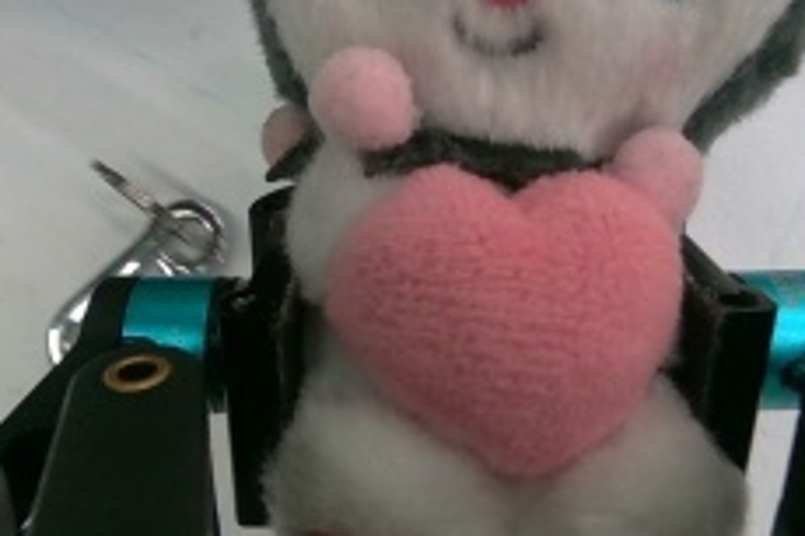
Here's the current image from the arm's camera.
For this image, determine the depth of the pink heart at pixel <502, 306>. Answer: about 6.4 centimeters
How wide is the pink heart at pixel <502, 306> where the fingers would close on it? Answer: about 2.9 centimeters
